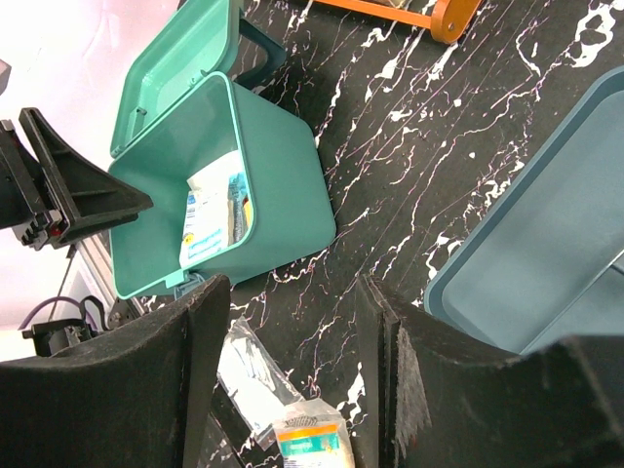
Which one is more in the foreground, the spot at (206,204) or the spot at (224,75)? the spot at (224,75)
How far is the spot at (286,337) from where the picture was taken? about 41.7 cm
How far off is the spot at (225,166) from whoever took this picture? about 45.8 cm
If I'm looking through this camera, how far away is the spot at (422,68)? about 34.5 cm
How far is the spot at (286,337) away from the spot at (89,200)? about 23.3 cm
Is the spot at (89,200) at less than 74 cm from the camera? yes
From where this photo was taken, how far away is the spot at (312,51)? about 42.6 cm
